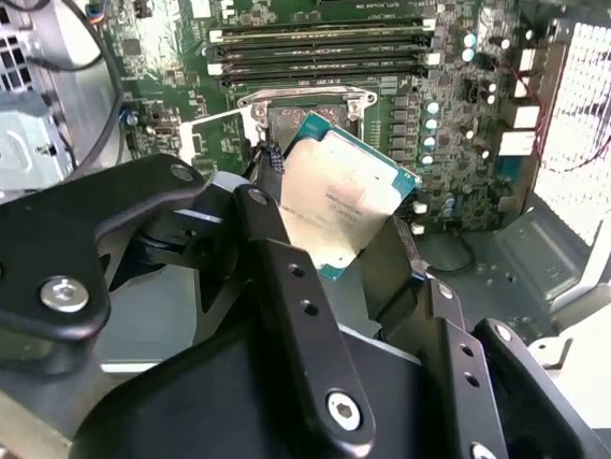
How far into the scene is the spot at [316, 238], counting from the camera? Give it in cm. Along the camera's viewing axis, the spot at [316, 238] is 16 centimeters out.
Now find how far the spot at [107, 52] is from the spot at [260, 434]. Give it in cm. From the spot at [260, 434] to the spot at [107, 52] it is 31 centimeters.
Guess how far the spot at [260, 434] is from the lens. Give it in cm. From the lens, the spot at [260, 434] is about 6 centimeters away.
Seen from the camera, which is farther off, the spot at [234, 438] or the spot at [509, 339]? Of the pair the spot at [234, 438] and the spot at [509, 339], the one farther out is the spot at [509, 339].
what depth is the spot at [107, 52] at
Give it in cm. Relative to the camera, the spot at [107, 52] sits at a depth of 29 centimeters.
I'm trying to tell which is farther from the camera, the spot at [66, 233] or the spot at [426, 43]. Measured from the camera, the farther of the spot at [66, 233] and the spot at [426, 43] is the spot at [426, 43].
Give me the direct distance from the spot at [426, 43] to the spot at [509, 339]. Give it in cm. The Euclidean distance from the spot at [426, 43] to the spot at [509, 339] measures 23 centimeters.
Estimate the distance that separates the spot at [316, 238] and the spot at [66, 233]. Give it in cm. Between the spot at [316, 238] and the spot at [66, 233], the distance is 10 centimeters.
